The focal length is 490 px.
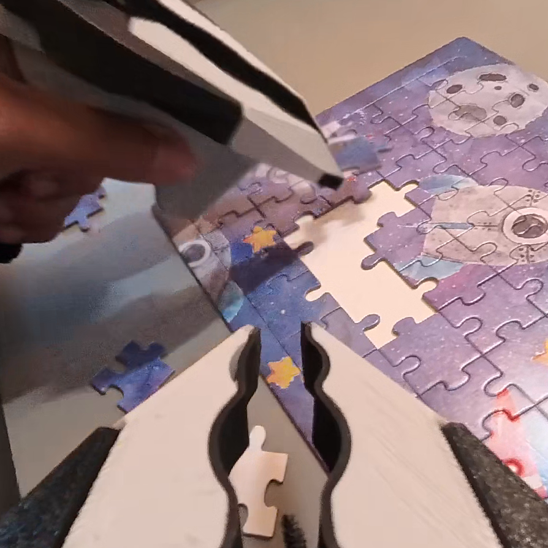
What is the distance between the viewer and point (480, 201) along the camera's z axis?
244 millimetres

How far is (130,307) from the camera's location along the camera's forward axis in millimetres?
246

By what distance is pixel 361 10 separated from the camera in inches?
14.96

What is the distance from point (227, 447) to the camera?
0.310 feet

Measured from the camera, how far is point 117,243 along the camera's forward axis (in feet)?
0.91

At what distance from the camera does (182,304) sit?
0.787ft

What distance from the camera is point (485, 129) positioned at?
0.28 metres

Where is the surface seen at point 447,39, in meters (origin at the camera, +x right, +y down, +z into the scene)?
(0.107, -0.134, 0.337)

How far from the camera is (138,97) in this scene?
0.17 meters

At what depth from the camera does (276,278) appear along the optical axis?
23.9cm
